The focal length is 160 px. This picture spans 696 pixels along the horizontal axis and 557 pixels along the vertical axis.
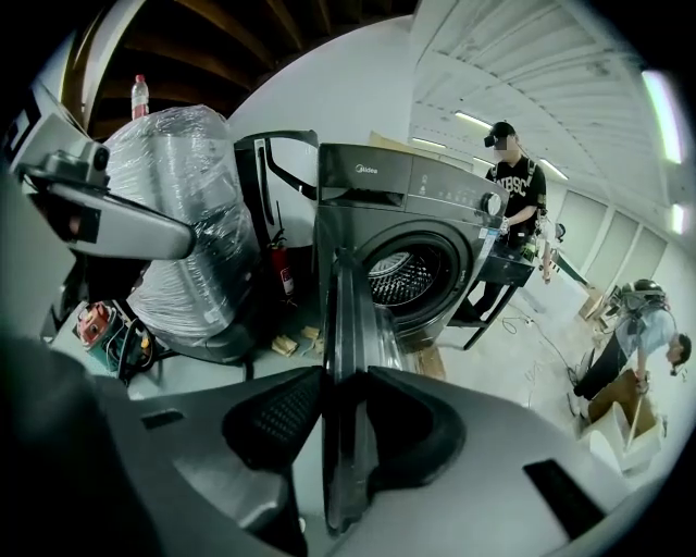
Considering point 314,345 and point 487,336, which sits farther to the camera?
point 487,336

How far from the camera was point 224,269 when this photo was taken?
56.6 cm

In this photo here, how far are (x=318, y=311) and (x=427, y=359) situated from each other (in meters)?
0.691

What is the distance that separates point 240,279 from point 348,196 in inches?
24.59

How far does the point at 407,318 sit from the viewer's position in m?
0.657

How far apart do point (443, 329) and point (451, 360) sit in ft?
1.750

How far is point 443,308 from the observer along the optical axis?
0.607 metres

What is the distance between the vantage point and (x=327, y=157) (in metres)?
0.288

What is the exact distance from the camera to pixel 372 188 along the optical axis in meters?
0.326

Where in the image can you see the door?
[358,295]

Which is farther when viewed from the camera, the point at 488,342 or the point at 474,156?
the point at 474,156

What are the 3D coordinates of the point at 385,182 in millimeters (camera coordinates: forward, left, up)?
(318, -80, 217)

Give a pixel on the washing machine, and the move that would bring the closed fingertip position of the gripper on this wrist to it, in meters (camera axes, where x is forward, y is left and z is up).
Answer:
(405, 190), offset (0.223, -0.134, 0.259)

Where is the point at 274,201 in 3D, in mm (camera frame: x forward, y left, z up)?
(984, 495, 543)

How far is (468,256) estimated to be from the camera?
1.504ft

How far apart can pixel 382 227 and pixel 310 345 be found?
0.705m

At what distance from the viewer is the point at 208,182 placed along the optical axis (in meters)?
0.413

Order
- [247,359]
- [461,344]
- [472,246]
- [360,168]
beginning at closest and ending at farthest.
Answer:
1. [360,168]
2. [472,246]
3. [247,359]
4. [461,344]

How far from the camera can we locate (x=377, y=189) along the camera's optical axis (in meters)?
0.327
